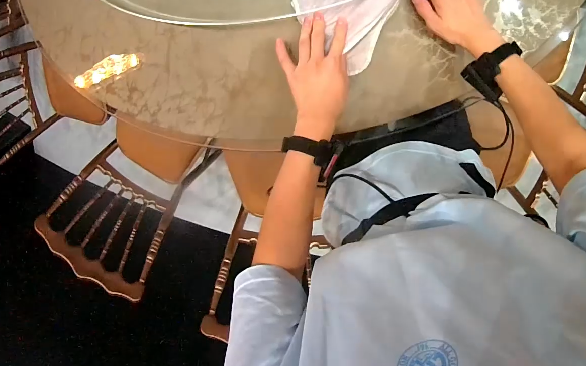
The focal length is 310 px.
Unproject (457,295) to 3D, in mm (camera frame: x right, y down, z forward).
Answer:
(132, 102, 225)

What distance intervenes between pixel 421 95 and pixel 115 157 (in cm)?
144.6

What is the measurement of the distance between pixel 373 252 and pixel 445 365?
5.59 inches

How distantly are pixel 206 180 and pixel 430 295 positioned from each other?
1.373 meters

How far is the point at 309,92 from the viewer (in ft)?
1.375

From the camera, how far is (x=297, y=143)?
0.419m

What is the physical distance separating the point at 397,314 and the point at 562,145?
0.250m

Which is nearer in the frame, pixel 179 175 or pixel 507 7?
pixel 507 7

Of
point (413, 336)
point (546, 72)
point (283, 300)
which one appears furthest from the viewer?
point (546, 72)

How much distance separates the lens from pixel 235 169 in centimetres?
93.7

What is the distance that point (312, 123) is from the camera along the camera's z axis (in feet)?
1.369

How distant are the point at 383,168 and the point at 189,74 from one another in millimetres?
371

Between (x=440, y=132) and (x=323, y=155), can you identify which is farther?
(x=440, y=132)

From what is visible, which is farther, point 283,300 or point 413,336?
point 283,300

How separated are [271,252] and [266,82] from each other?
0.285 m

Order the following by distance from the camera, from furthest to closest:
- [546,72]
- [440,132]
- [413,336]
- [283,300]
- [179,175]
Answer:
[179,175], [546,72], [440,132], [283,300], [413,336]

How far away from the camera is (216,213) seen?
153.7 cm

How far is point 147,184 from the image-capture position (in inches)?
52.70

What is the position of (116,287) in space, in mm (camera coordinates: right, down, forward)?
(-486, 295, 706)

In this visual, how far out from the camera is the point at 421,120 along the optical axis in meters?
0.540

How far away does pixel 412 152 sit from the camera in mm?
469

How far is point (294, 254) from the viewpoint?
1.195 feet

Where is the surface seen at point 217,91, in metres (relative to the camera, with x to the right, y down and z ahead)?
(-0.138, -0.154, 0.519)
